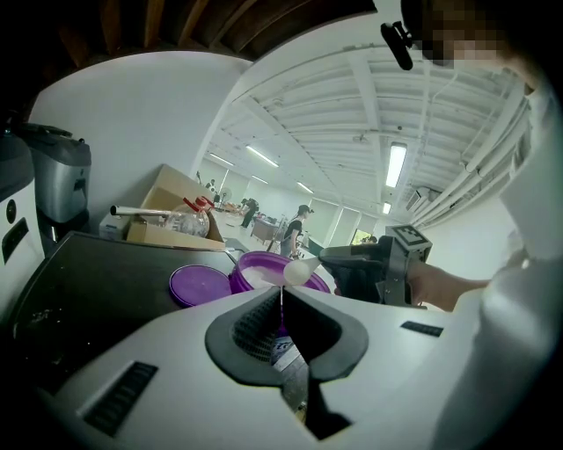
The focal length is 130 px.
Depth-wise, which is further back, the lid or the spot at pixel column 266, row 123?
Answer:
the spot at pixel column 266, row 123
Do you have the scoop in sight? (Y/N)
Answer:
Y
